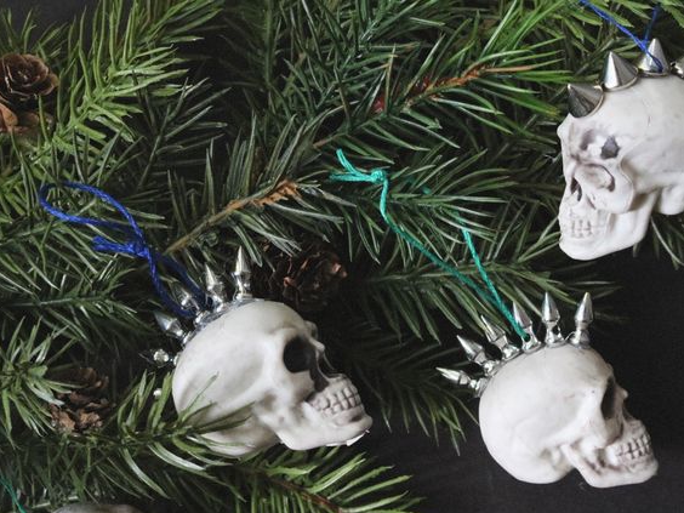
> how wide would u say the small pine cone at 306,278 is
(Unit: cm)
2.3 cm
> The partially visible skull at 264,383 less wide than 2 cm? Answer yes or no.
no
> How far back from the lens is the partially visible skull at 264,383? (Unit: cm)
35.0 cm
